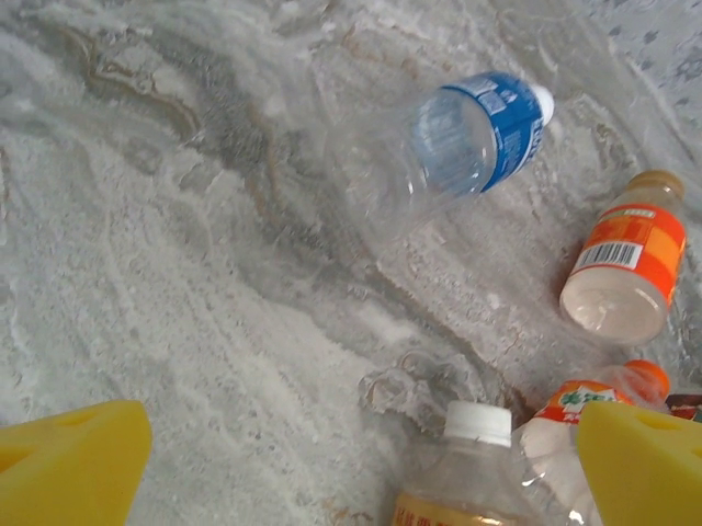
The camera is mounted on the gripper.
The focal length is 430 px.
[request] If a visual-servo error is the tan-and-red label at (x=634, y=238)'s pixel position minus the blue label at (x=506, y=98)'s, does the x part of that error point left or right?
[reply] Right
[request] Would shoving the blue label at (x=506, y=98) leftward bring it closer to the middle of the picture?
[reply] Yes
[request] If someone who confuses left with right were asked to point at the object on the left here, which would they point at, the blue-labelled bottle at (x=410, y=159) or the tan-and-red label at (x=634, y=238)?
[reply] The tan-and-red label
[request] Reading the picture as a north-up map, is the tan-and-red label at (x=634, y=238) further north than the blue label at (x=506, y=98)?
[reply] No
